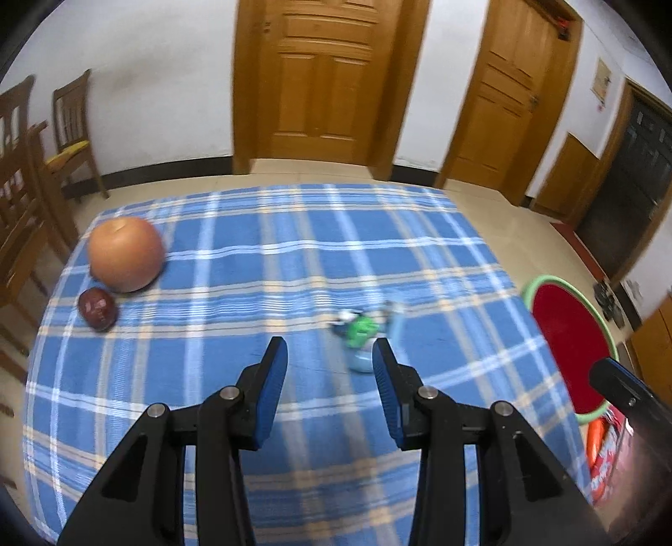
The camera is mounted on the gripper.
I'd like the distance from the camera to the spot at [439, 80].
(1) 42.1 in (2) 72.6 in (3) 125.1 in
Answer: (1)
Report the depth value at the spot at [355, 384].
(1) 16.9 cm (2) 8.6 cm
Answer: (1)
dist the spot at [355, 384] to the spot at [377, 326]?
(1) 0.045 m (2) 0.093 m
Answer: (1)
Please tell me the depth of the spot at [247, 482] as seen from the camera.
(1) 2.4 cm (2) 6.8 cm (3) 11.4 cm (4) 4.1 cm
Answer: (3)
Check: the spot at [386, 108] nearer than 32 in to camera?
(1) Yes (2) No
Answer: (2)
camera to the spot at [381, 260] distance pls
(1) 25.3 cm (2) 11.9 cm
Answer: (1)
